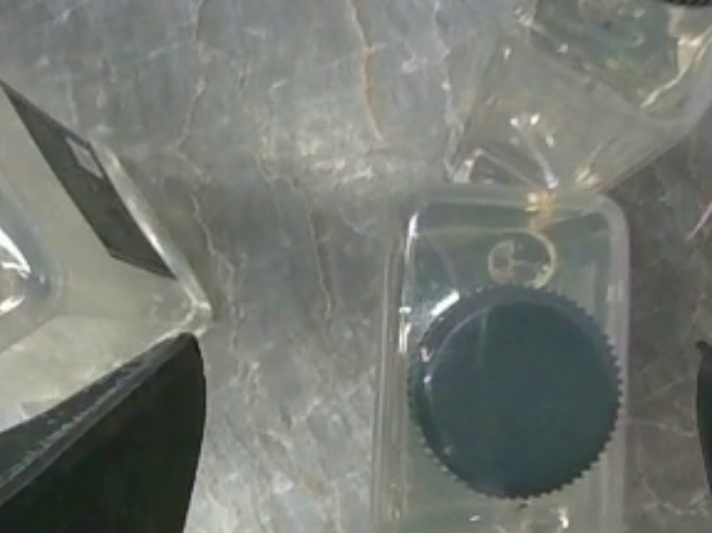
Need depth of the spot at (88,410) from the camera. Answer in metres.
around 0.116 m

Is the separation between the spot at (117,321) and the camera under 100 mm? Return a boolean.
false

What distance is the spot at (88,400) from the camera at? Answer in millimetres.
around 121 mm

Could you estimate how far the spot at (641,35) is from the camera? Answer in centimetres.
around 17.7 cm

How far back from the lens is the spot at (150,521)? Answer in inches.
around 5.0 in

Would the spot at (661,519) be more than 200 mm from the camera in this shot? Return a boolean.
true

